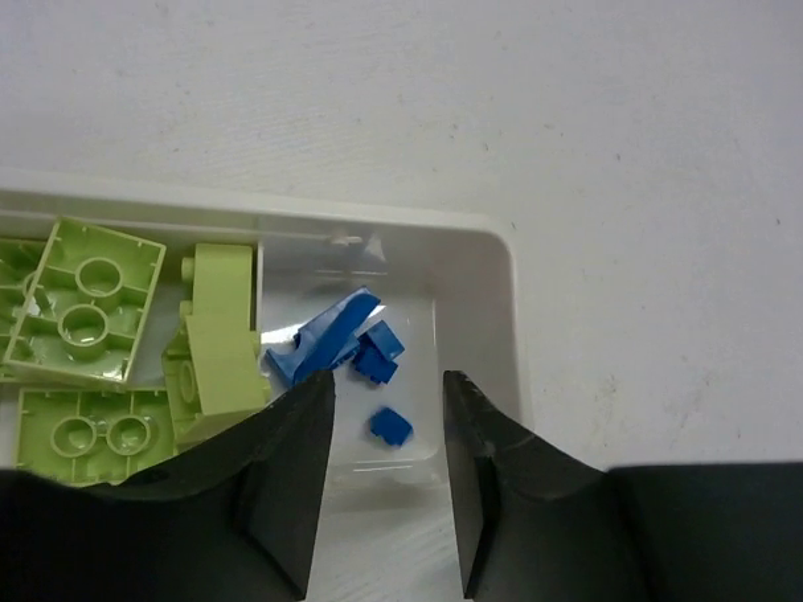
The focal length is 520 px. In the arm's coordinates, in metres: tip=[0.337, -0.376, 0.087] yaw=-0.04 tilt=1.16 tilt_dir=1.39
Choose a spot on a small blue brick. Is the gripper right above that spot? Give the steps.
Small blue brick: at (388, 424)
Spot straight below the gripper: (348, 405)
Error right in the picture ≈ 0.015 m
Error up in the picture ≈ -0.007 m
Picture right, in the arm's axes = (cos(yaw), sin(yaw)) = (cos(-0.04), sin(-0.04)) = (0.999, -0.040)
Picture up, in the arm's axes = (-sin(yaw), cos(yaw)) = (0.040, 0.999)
Move = error right * picture right + error up * picture up = 0.015 * (0.999, -0.040) + (-0.007) * (0.040, 0.999) = (0.015, -0.008) m
Goal = tip + move = (0.337, -0.376) + (0.015, -0.008) = (0.352, -0.384) m
Length of the move = sqrt(0.015^2 + (-0.008)^2) = 0.017 m
Lined up (within 0.02 m)? 0.017 < 0.02, so yes
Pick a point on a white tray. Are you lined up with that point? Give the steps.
White tray: at (437, 267)
Spot straight below the gripper: (348, 405)
Error right in the picture ≈ 0.031 m
Error up in the picture ≈ 0.055 m
Picture right, in the arm's axes = (cos(yaw), sin(yaw)) = (cos(-0.04), sin(-0.04)) = (0.999, -0.040)
Picture up, in the arm's axes = (-sin(yaw), cos(yaw)) = (0.040, 0.999)
Move = error right * picture right + error up * picture up = 0.031 * (0.999, -0.040) + 0.055 * (0.040, 0.999) = (0.033, 0.054) m
Goal = tip + move = (0.337, -0.376) + (0.033, 0.054) = (0.370, -0.322) m
Length of the move = sqrt(0.033^2 + 0.054^2) = 0.063 m
Lined up (within 0.02 m)? 0.063 >= 0.02, so no
